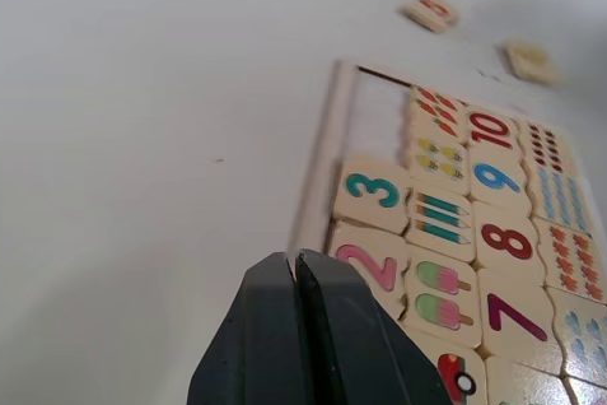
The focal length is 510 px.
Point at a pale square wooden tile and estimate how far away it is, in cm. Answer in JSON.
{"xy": [378, 254], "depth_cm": 17.6}
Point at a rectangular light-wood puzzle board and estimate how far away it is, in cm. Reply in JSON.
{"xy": [457, 203], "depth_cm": 20.4}
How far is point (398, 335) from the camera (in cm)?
7.2
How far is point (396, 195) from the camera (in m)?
0.20
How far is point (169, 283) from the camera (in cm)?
15.5
